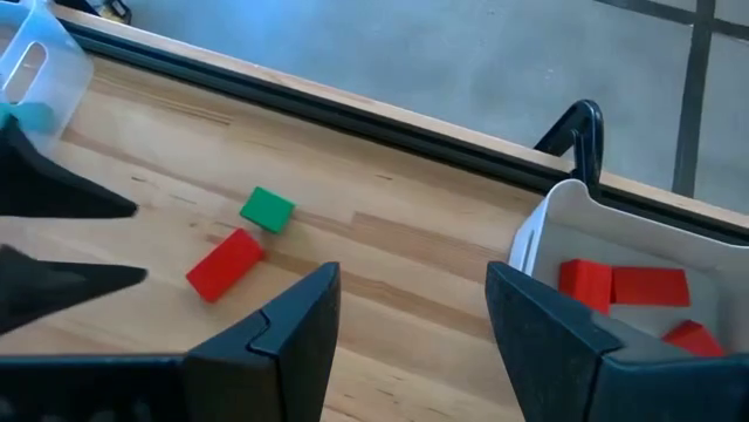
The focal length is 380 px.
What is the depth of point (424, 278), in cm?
33.5
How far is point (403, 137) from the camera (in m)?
0.37
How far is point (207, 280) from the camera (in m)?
0.32
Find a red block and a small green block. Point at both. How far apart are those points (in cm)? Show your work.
Red block: at (235, 256), depth ≈ 32.3 cm
Small green block: at (266, 210), depth ≈ 32.7 cm
Difference in the image plane ≈ 4.6 cm
Depth difference = 32.7 - 32.3 = 0.4 cm
Straight-line distance = sqrt(difference in the image plane^2 + depth difference^2) = sqrt(4.6^2 + 0.4^2) = 4.6 cm
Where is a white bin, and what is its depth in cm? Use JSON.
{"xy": [574, 229], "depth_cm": 34.3}
